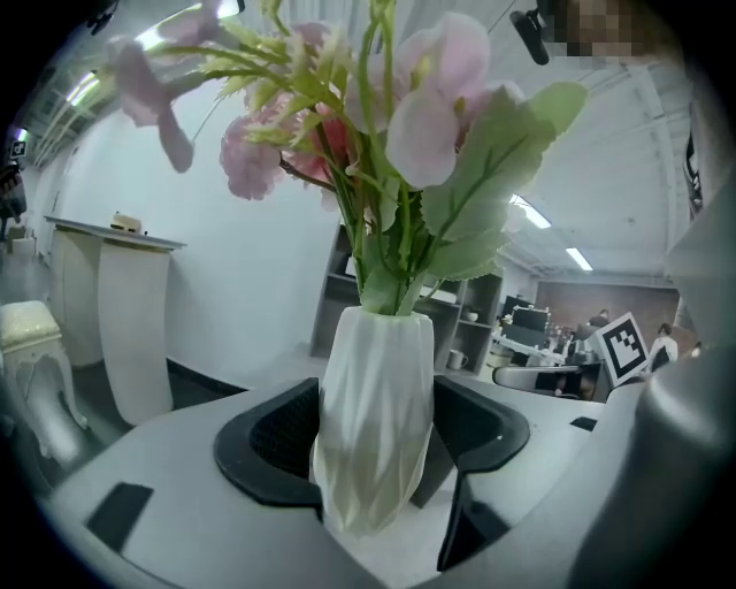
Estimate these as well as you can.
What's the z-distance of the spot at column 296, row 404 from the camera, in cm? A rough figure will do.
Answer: 8 centimeters
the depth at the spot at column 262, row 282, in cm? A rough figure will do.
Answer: 74 centimeters
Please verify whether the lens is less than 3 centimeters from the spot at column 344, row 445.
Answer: no
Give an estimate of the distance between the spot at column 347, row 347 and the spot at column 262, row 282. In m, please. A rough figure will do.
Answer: 0.82 meters
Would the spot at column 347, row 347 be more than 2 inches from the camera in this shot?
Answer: yes
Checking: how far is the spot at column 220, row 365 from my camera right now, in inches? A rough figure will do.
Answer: 28 inches
